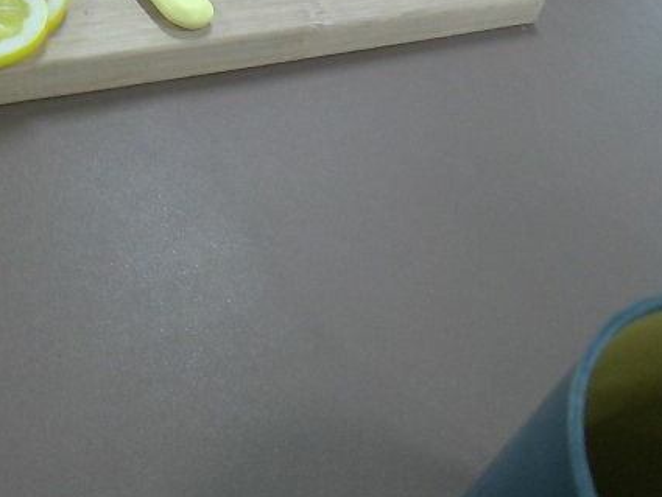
- What's the depth to the point at 123,337? A rough figure will do.
- approximately 22cm
- What's the camera's distance to the point at 128,259? A rough figure will do.
- approximately 24cm
- Work out how far the point at 382,391 is from the camera's viewpoint. A rough figure will do.
- approximately 23cm
- Need the farther of the point at 346,41 and the point at 242,262 from the camera.
- the point at 346,41
